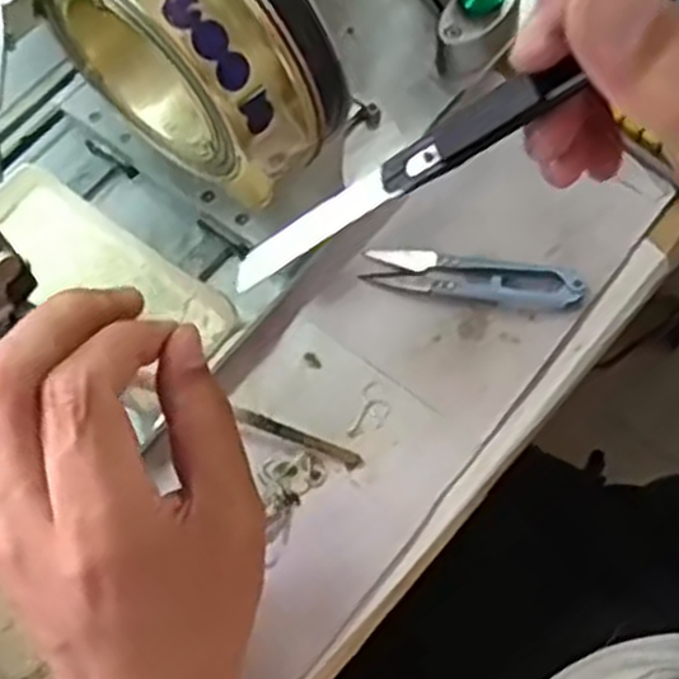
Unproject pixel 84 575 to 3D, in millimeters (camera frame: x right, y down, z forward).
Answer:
(-73, 68, 283)

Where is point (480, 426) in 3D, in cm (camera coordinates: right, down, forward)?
(6.3, 3.8, 42.2)

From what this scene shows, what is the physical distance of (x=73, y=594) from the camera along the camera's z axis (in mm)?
292

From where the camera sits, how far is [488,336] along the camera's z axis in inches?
17.16

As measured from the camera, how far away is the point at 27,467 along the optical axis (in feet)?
0.95

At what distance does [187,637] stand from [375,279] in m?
0.20

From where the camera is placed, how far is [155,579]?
29.0cm

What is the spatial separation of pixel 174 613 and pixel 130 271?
0.19 m

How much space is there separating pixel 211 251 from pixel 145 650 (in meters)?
0.19

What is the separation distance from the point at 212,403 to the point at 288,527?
0.339 ft

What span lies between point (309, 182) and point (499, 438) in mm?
140

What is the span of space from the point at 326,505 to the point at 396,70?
223mm

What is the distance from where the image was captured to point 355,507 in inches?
16.18

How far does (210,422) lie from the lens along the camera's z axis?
1.056 ft

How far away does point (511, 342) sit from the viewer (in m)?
0.43

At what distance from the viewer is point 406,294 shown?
1.461 ft

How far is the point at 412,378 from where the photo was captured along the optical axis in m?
0.43

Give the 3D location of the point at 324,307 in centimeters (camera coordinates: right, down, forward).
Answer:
(-0.6, -1.5, 44.7)
